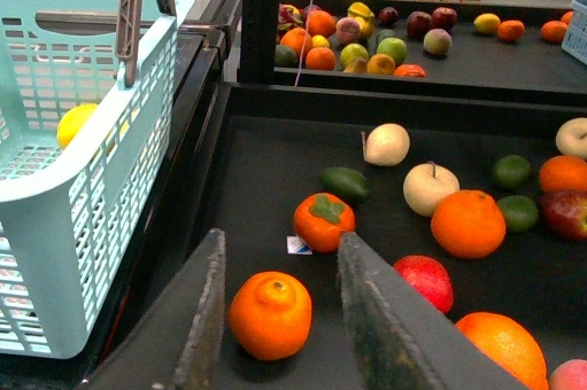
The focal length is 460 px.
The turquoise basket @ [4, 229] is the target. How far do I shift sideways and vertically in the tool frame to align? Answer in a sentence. It's 13.0 cm left and 8.4 cm down in the gripper's frame.
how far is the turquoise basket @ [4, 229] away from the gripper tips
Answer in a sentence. It's 18.7 cm.
